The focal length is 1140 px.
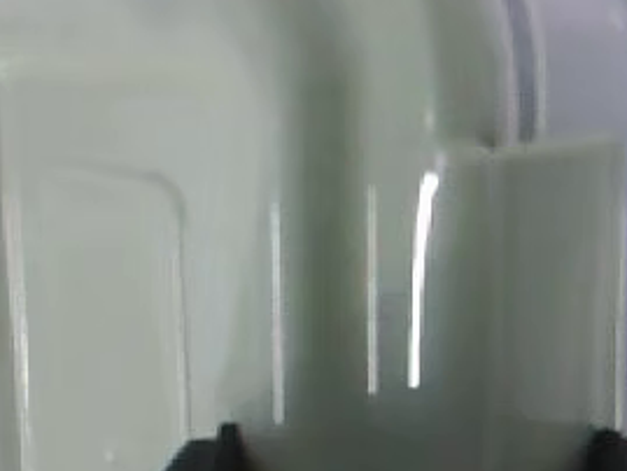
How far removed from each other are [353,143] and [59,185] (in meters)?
0.04

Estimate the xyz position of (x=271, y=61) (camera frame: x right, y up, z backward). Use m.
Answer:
(-0.004, 0.015, -0.099)

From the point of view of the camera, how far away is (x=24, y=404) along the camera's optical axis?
5.63 inches

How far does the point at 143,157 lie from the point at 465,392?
42mm

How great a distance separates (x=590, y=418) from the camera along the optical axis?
10.7 cm

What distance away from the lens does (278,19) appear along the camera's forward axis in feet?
0.33

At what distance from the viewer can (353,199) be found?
0.323ft

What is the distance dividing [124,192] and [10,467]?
0.150 feet

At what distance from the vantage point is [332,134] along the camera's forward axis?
3.86 inches

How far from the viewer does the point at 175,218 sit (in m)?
0.12

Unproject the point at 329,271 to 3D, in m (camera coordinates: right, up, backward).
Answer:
(0.001, -0.003, -0.100)

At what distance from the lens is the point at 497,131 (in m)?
0.09

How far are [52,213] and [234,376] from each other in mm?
35

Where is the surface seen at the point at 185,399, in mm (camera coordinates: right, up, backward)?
(-13, -17, -118)

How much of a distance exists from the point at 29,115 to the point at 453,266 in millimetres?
59

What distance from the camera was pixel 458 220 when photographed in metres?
0.09

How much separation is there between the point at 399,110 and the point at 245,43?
0.052ft

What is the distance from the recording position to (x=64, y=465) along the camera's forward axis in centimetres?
13.8
